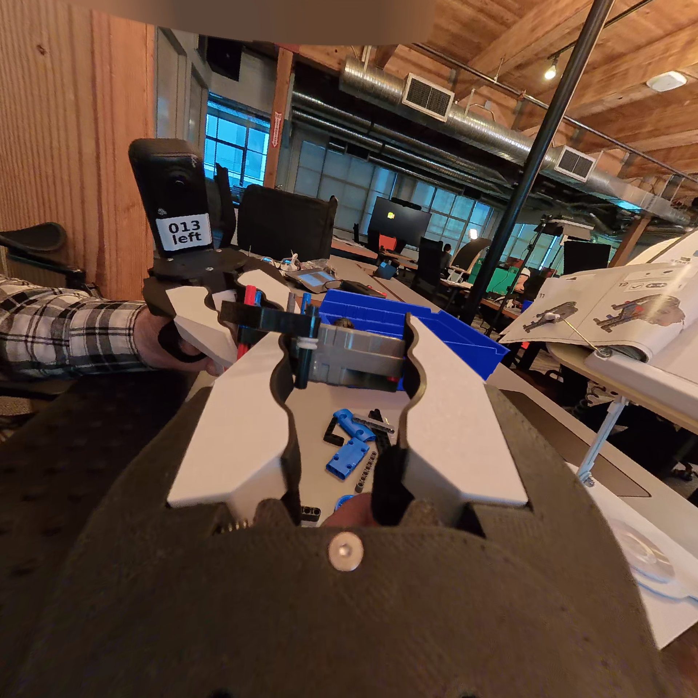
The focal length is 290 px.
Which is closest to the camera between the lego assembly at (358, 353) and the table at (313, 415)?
lego assembly

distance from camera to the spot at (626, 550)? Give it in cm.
28.4

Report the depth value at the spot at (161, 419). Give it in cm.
27.7

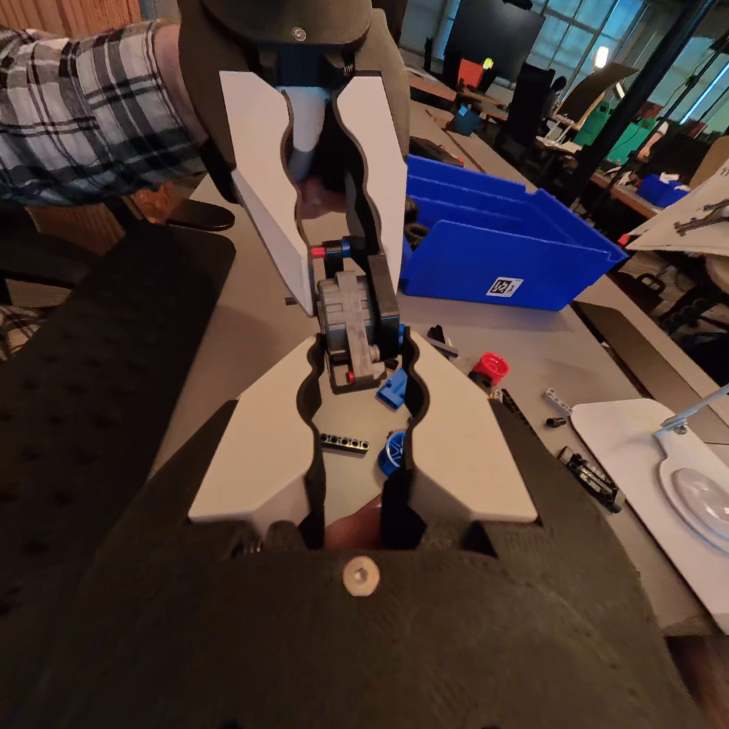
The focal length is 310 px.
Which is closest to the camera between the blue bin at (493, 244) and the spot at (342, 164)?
spot at (342, 164)

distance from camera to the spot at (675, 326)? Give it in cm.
148.3

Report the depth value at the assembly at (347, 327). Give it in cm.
12.3

